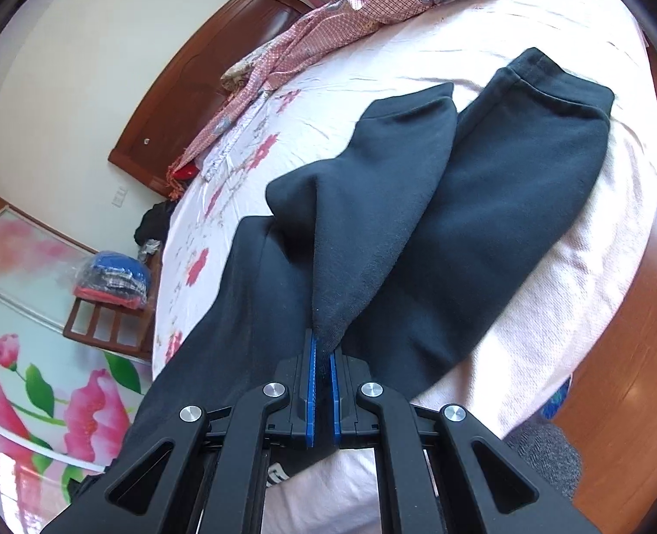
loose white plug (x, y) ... not in this picture
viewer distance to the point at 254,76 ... 92.4 centimetres
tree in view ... no
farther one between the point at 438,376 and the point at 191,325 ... the point at 191,325
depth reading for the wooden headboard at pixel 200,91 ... 139.1 centimetres
